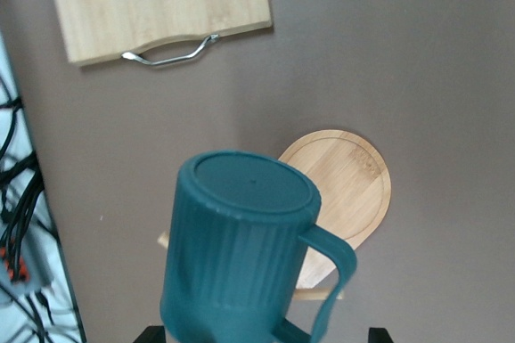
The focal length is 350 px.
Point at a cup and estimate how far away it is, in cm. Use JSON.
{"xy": [244, 227], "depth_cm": 15.7}
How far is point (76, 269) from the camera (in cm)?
45.8
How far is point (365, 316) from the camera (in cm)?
42.9
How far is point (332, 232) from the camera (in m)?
0.41
